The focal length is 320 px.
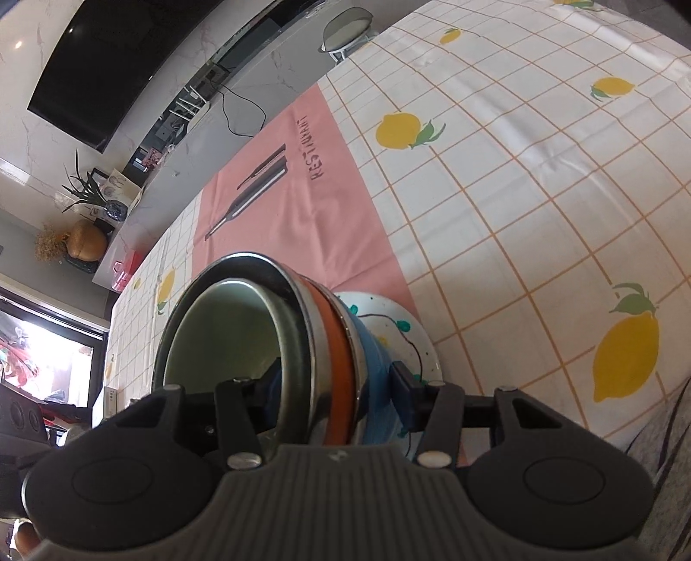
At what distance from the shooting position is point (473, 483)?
0.151ft

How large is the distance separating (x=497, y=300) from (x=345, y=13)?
1.399 meters

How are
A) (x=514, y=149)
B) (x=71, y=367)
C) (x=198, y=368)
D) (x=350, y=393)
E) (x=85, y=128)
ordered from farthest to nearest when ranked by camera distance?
(x=71, y=367), (x=85, y=128), (x=514, y=149), (x=198, y=368), (x=350, y=393)

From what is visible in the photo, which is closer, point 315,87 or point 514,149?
point 514,149

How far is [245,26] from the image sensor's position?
125.0 centimetres

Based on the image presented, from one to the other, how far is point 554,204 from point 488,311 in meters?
0.087

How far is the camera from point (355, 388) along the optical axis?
0.339 feet

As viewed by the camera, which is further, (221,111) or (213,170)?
(213,170)

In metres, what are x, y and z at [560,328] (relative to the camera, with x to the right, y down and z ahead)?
(0.124, 0.021, 0.150)

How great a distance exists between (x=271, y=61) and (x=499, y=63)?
1453mm

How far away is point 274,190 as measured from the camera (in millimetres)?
388

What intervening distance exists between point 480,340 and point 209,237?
1.347 ft

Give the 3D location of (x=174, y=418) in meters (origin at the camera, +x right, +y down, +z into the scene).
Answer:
(-0.039, 0.030, 0.065)

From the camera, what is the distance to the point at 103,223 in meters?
1.959

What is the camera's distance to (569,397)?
134 millimetres

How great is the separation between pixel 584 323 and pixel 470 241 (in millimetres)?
95

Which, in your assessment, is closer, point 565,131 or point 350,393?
point 350,393

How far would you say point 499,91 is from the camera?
23.0cm

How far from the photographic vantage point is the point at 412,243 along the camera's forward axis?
0.769 feet

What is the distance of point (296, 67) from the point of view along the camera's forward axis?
1328mm

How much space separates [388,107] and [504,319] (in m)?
0.265

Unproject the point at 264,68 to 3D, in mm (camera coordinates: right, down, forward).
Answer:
(-375, -1097, 1294)

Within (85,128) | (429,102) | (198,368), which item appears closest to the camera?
(198,368)
